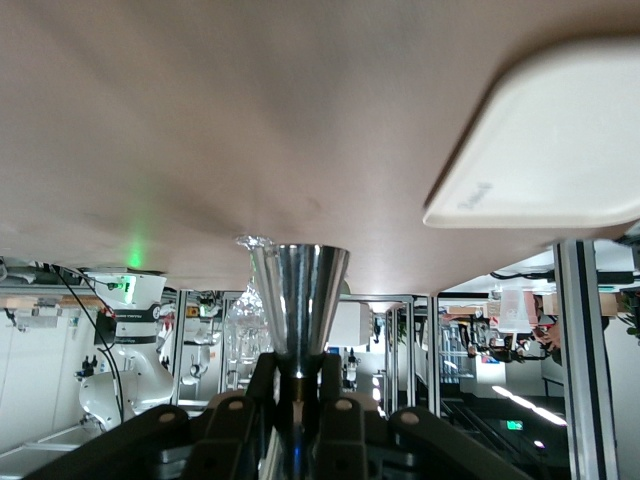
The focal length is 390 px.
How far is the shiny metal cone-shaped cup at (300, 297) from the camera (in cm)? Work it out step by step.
Real size ≈ 4.9 cm
Edge pixels: (300, 244), (300, 377)
Size in the image = 377 - 244 = 133 px
Depth = focal length · real size / size in the image = 390 · 4.9 / 133 = 14.4 cm
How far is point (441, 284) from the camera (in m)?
1.320
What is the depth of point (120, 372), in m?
1.101
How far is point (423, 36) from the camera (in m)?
0.175
